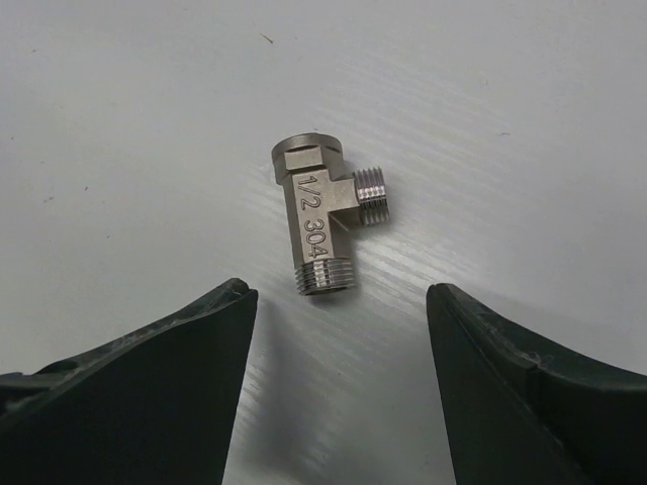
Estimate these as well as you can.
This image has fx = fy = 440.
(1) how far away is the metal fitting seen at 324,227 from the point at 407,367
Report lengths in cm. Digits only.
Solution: 5.5
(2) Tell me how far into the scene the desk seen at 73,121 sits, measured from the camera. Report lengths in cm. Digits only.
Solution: 20.5
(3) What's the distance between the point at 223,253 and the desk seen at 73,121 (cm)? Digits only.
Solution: 10.2
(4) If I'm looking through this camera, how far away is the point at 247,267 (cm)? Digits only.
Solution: 16.8
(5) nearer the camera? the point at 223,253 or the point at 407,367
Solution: point at 407,367
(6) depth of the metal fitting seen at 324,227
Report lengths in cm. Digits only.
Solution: 14.6
